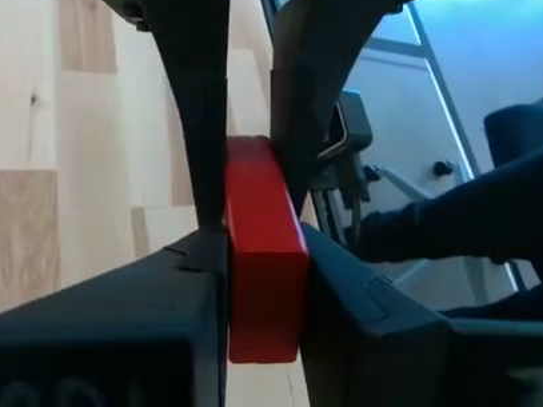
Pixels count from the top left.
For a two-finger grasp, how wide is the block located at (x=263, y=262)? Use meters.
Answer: My estimate is 0.016 m.
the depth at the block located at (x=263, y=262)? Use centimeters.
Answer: That's 8.2 cm.
